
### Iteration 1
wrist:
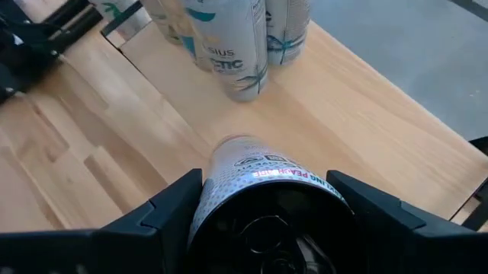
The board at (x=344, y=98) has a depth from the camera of 0.275 m.

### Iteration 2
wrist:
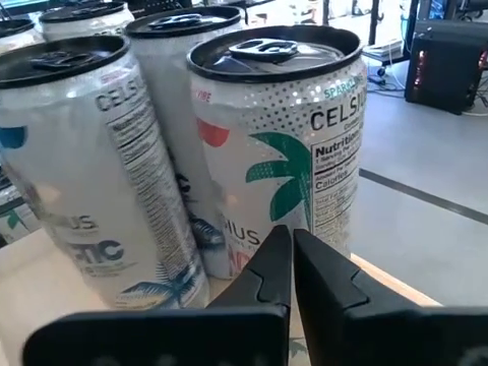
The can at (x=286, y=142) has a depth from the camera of 0.102 m.
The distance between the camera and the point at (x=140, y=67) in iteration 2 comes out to 0.135 m.
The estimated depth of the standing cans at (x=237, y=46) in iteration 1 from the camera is 0.182 m.
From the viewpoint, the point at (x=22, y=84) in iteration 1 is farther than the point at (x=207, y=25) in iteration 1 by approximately 0.319 m.
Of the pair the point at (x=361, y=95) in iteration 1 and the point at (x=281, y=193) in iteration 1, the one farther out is the point at (x=361, y=95) in iteration 1.
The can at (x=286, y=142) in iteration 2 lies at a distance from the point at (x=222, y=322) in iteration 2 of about 0.074 m.
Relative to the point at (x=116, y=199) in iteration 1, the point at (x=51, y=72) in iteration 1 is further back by 0.077 m.
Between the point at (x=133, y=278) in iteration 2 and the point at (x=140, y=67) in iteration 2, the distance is 0.094 m.
